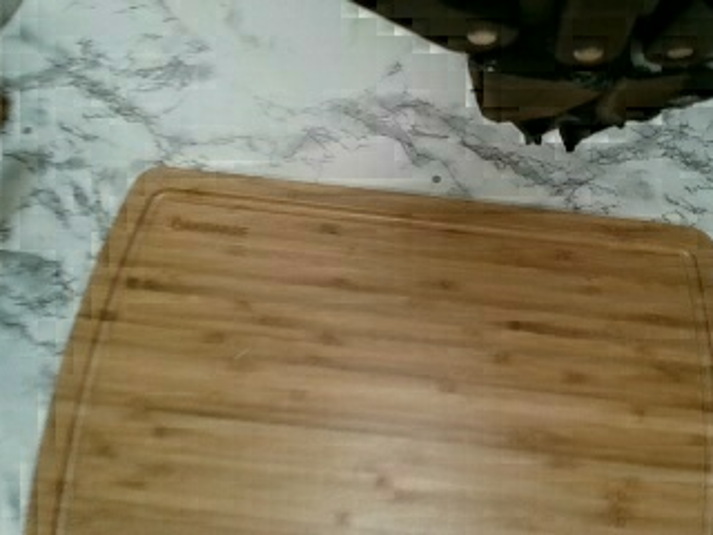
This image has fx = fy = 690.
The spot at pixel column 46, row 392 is 0 centimeters above the work surface.
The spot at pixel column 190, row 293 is 2 centimeters above the work surface.
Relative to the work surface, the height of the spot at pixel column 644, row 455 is 2 centimeters.
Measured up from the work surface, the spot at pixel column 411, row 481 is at 2 centimeters.
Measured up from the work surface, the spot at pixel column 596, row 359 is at 2 centimeters.
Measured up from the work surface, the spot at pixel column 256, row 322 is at 2 centimeters.
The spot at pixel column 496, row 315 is 2 centimeters above the work surface.
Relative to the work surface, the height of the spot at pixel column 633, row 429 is 2 centimeters.
